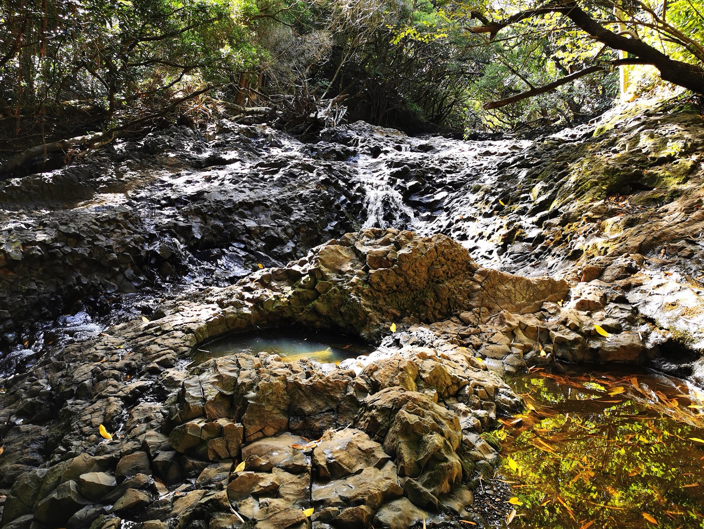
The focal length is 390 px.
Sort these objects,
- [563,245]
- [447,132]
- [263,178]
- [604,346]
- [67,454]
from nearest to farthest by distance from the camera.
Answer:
[67,454] → [604,346] → [563,245] → [263,178] → [447,132]

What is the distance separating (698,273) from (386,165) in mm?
7256

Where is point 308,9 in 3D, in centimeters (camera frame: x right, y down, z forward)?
(-146, -855, 1281)

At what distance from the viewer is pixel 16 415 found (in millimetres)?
3268

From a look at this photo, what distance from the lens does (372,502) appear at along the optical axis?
2.06 m

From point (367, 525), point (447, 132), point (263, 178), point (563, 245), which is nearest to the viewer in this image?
point (367, 525)

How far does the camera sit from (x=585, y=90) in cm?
1291

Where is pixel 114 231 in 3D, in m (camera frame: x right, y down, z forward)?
(-3.61, -0.50, 5.85)

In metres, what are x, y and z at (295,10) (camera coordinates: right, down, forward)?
(-2.09, -9.29, 13.98)

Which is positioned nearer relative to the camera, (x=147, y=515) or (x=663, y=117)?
(x=147, y=515)

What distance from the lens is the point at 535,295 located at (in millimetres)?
4549

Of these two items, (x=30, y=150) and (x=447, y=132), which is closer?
(x=30, y=150)

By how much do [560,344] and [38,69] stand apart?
762 centimetres

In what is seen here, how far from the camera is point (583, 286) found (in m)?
4.51

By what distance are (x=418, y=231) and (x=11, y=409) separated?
6.75 m

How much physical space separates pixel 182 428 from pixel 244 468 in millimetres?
551

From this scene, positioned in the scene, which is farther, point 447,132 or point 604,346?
point 447,132

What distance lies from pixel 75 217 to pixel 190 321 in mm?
3029

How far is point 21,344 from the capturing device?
451cm

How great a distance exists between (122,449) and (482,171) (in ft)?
28.1

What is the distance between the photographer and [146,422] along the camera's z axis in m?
2.84

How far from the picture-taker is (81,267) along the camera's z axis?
17.6 feet

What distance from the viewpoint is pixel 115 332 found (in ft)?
14.1
